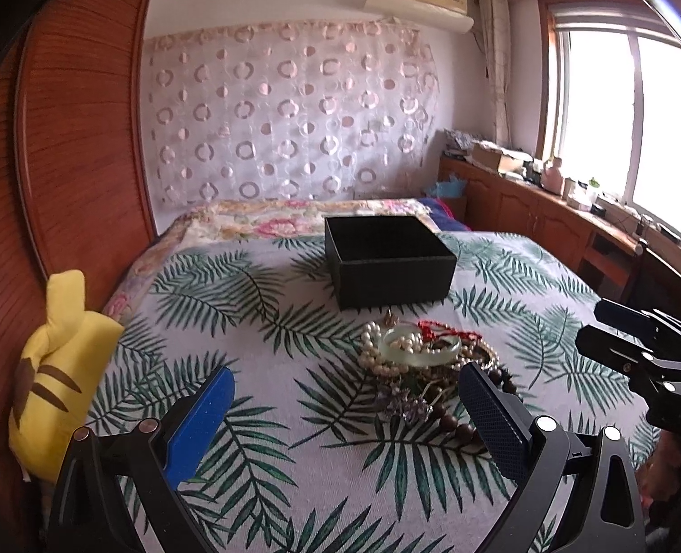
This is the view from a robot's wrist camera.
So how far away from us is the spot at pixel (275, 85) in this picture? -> Approximately 163 cm
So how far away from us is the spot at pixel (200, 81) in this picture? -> Approximately 147 cm
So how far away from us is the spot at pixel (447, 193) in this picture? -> Approximately 185 cm
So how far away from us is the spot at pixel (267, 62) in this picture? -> Approximately 152 cm
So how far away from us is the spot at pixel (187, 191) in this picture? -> Approximately 189 cm
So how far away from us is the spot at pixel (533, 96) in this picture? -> Approximately 136 cm
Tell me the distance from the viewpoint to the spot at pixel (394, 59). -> Approximately 164 cm
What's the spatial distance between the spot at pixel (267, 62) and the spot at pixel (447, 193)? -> Approximately 166 cm
